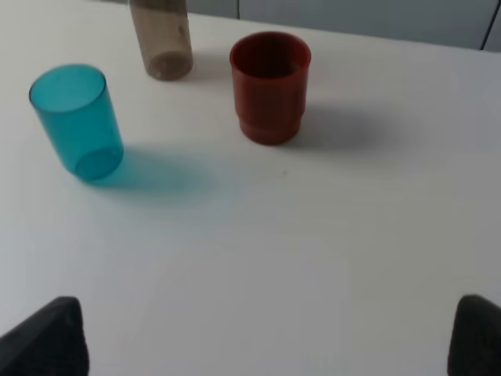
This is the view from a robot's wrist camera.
Query: What's the end-to-end length of the red cup at pixel (270, 87) in meters?
Result: Looks like 0.117 m.
Query: How wide does the red cup at pixel (270, 87) measure in meters?
Result: About 0.077 m.
Query: Estimate the distance between the camera and the red cup at pixel (270, 87). Give it in meters.
Result: Close to 0.453 m.
Query: Say the depth of the teal cup at pixel (77, 121). Give it in meters.
Result: Roughly 0.430 m.
